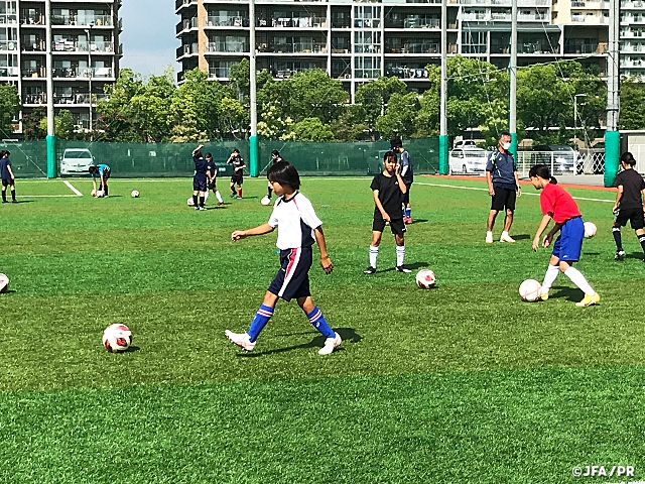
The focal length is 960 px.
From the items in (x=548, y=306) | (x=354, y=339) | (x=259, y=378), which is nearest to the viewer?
(x=259, y=378)

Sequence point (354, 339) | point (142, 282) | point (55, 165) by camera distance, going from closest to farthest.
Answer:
point (354, 339)
point (142, 282)
point (55, 165)

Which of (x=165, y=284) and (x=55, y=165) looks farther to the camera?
(x=55, y=165)

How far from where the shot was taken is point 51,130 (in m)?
51.8

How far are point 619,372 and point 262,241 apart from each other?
38.9ft

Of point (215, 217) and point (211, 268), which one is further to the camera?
point (215, 217)

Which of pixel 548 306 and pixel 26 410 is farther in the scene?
pixel 548 306

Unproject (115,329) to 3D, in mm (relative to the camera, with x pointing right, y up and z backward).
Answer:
(-1874, -789, -8680)

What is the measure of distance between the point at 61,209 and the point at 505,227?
15201 mm

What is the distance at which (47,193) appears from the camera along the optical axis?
38.6 meters

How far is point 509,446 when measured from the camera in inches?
236

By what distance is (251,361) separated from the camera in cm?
839

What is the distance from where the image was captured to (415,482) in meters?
5.39

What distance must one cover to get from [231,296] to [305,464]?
6467mm

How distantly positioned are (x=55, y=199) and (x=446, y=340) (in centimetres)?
2739

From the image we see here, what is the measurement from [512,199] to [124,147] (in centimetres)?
4107

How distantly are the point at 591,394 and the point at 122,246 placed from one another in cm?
1259

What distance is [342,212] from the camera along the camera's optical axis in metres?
27.6

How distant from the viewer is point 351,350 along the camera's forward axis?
8.85 metres

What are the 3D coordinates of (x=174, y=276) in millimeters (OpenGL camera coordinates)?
(-2136, -503, -13875)

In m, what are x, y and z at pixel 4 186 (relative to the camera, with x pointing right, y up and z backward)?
(-10.67, 1.88, -32.19)

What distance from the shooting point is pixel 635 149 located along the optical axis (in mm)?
55938

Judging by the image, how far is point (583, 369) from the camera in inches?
316
